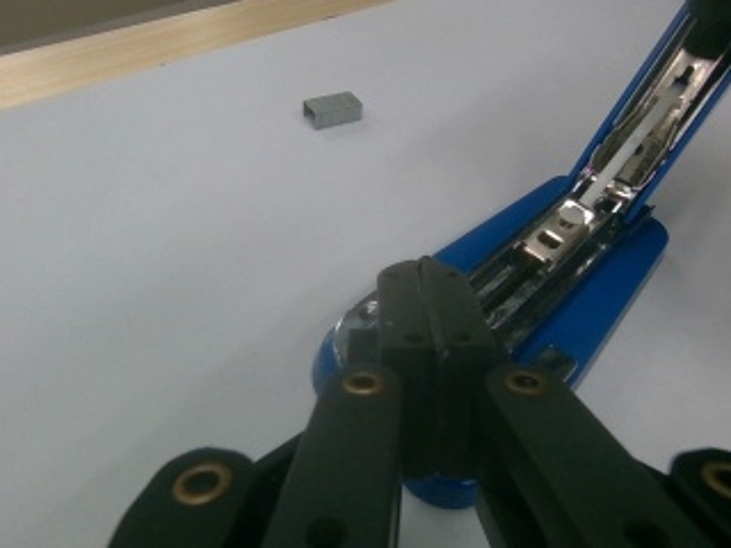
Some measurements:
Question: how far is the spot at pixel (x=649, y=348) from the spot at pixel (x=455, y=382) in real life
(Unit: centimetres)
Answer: approximately 11 centimetres

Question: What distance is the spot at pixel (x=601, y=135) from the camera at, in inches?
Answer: approximately 6 inches

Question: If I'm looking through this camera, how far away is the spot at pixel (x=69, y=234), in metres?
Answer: approximately 0.17 metres

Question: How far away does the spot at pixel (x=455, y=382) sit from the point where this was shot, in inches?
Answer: approximately 3 inches

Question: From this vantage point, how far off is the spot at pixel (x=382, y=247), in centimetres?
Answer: approximately 17 centimetres

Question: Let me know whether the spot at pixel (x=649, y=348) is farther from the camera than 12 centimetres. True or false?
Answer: true

